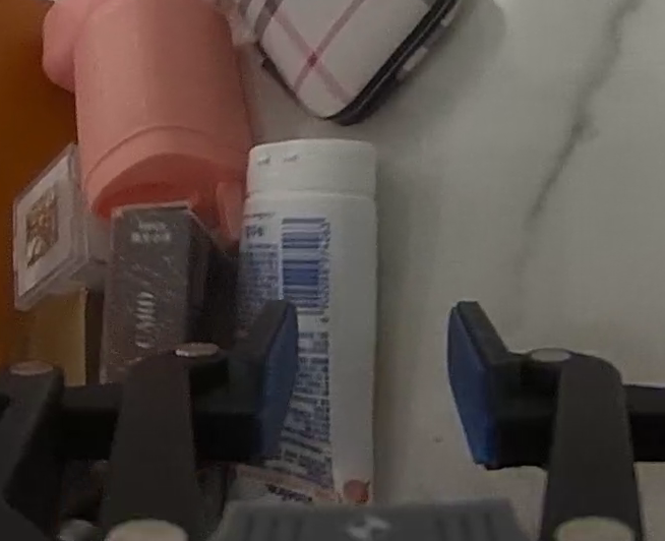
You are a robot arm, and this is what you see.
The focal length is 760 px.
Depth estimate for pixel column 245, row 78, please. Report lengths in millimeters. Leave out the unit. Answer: 273
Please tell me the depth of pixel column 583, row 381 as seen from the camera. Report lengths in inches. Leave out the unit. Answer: 3.6
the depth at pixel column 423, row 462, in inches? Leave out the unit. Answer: 8.0
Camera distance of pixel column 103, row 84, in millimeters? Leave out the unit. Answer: 247
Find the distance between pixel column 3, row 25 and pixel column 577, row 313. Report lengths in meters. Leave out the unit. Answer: 0.264
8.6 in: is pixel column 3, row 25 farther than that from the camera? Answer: yes
